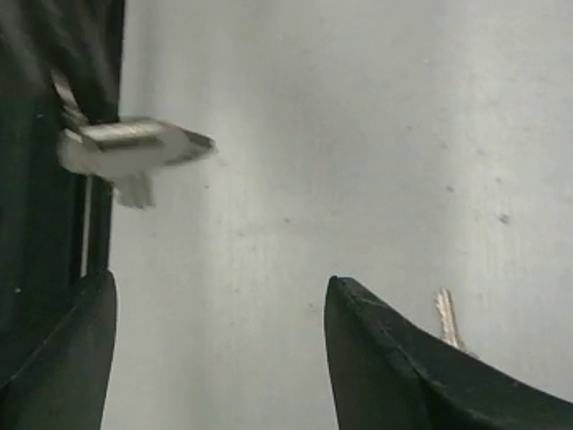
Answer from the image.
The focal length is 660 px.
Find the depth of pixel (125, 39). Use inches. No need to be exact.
Roughly 16 in.
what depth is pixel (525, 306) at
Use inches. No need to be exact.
That's 13 in.
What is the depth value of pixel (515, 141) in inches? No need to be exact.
Maybe 14 in.
